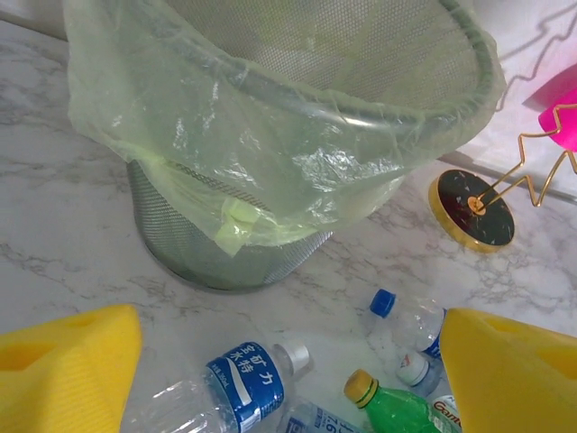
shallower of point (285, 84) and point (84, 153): point (285, 84)
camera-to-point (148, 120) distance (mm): 166
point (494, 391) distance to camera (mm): 72
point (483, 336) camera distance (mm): 75
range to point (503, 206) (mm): 605
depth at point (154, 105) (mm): 159
